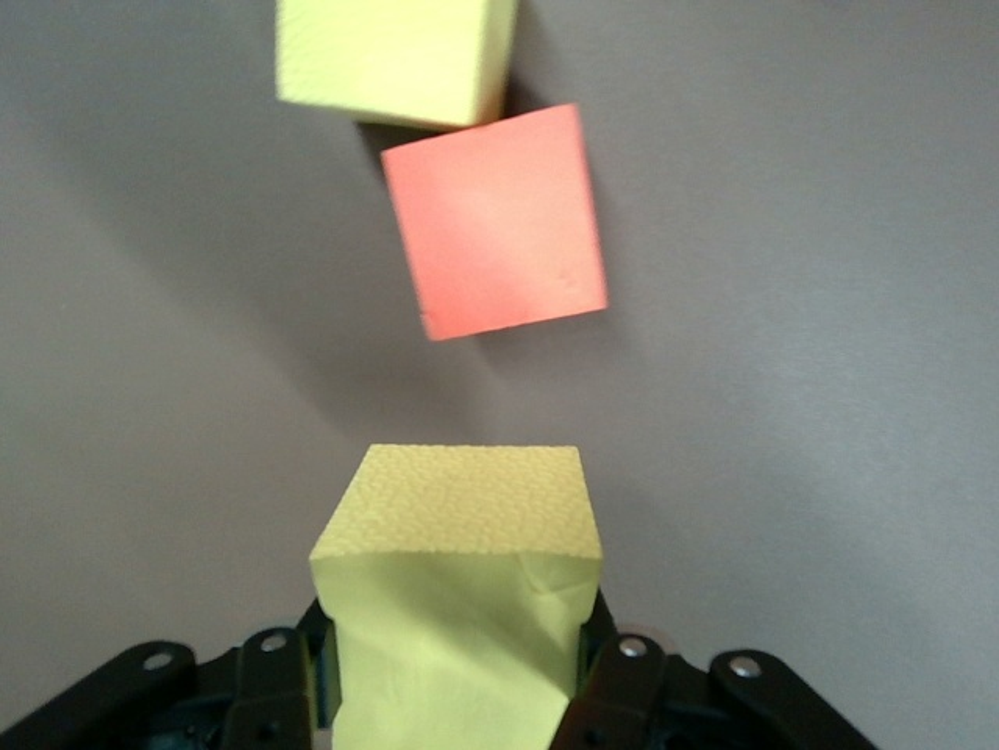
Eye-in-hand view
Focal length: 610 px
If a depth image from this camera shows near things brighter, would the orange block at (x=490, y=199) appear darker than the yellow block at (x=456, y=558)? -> yes
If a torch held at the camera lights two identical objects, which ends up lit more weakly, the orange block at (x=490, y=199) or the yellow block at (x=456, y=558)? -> the orange block
